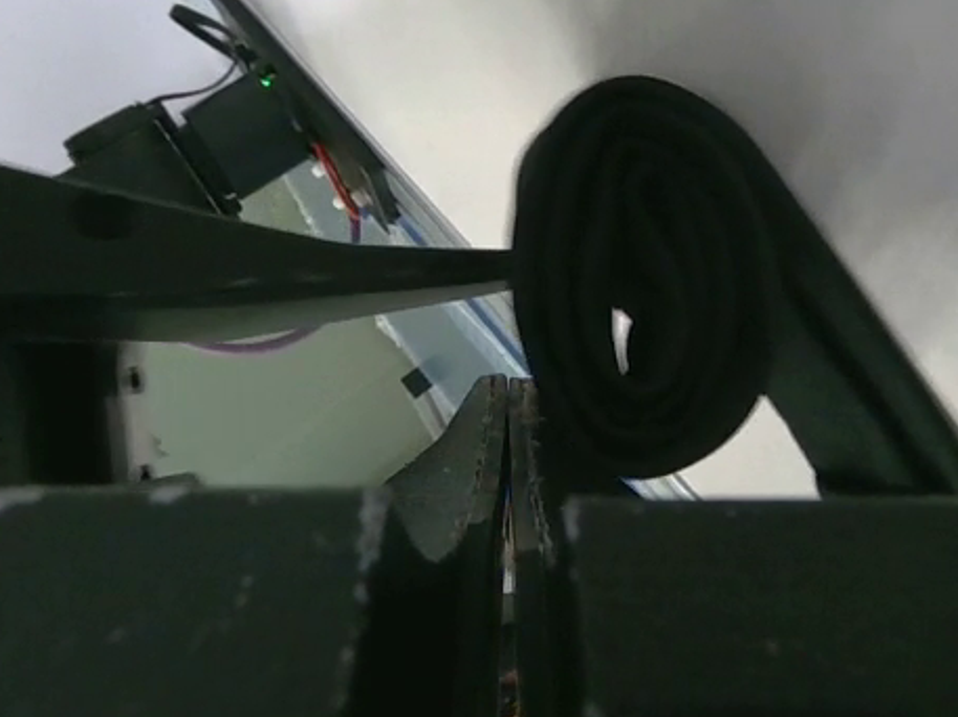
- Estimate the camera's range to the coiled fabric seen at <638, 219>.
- I'd estimate 15.3 cm.
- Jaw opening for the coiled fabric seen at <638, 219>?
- About 4.8 cm across.
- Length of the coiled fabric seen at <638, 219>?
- close to 7.4 cm
